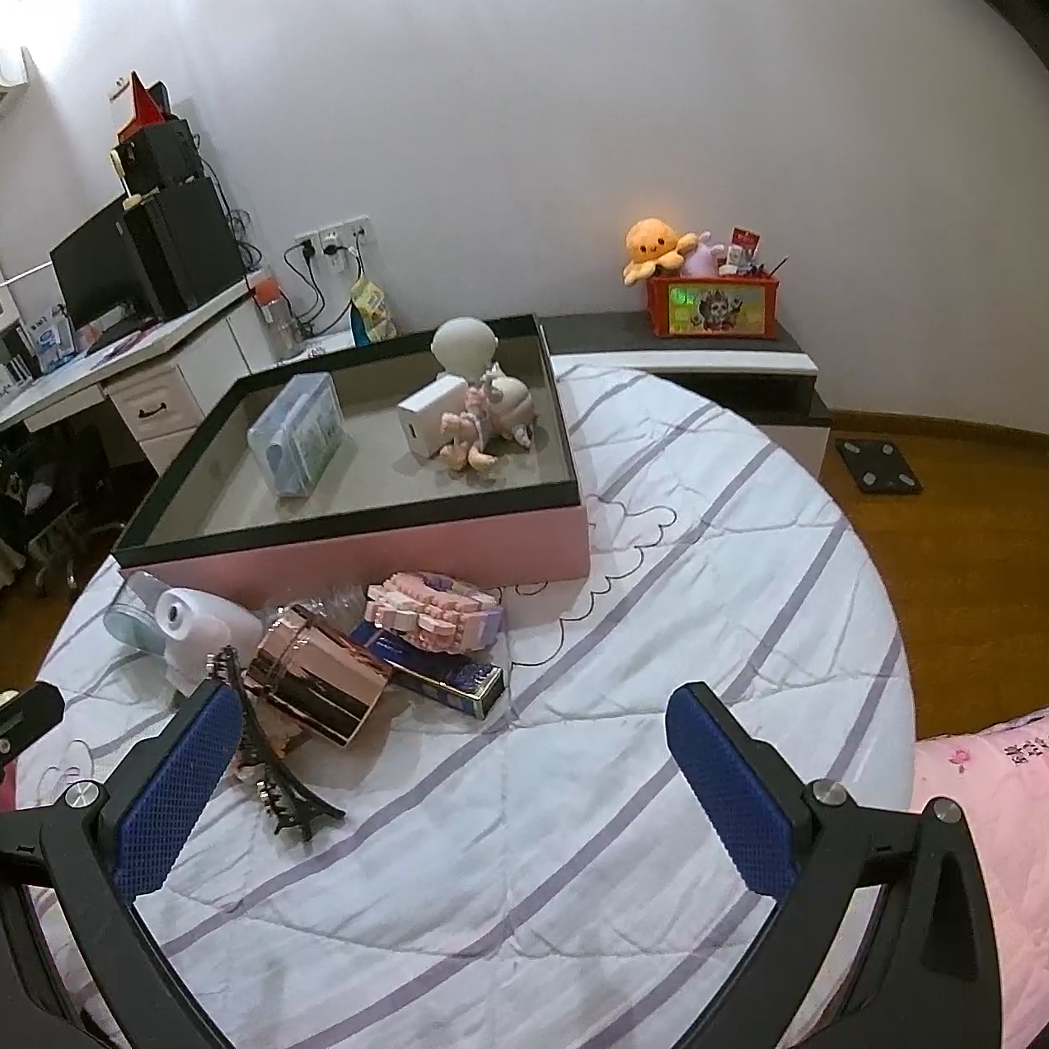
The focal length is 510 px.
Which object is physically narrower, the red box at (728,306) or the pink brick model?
The pink brick model.
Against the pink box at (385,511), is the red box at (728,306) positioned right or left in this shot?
Right.
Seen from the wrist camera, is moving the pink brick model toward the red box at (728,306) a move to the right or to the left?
Right.
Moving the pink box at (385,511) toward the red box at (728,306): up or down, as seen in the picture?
Up.
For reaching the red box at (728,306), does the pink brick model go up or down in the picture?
Up.
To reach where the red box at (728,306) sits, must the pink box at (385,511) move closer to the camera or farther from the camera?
Farther.
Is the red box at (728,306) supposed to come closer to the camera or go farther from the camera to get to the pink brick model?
Closer.
